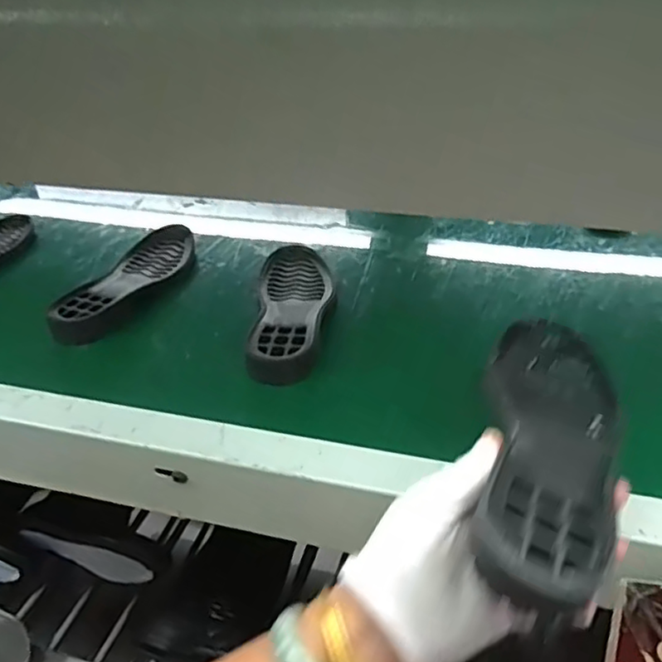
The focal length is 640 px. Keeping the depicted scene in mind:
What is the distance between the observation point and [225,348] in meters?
0.63

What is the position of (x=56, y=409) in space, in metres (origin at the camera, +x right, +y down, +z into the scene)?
(-0.225, 0.065, 0.534)

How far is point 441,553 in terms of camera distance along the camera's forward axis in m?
0.31

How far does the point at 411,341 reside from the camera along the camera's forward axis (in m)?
0.62

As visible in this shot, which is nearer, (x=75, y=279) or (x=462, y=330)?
(x=462, y=330)

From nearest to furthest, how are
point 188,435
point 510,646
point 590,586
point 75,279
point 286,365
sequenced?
point 590,586 < point 188,435 < point 286,365 < point 510,646 < point 75,279

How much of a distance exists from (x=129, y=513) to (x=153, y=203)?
3.009ft

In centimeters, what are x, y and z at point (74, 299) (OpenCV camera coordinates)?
(-25.7, -3.2, 65.0)

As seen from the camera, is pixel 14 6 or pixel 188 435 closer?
pixel 188 435

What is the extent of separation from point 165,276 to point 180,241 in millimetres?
72

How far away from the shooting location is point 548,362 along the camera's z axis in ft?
1.39

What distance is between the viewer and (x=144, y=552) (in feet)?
2.83

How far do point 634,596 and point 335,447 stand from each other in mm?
220

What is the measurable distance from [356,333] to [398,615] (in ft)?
1.17

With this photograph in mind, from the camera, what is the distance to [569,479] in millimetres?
327

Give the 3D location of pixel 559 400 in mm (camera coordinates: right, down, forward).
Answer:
(143, 43, 396)

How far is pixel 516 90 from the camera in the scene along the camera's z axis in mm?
939

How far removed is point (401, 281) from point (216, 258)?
0.22 metres

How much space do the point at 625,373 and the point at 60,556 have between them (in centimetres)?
72.7

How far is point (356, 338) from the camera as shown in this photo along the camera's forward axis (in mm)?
629

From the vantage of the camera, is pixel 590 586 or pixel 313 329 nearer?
pixel 590 586

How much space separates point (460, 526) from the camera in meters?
0.32

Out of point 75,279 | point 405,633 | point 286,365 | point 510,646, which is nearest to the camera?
point 405,633
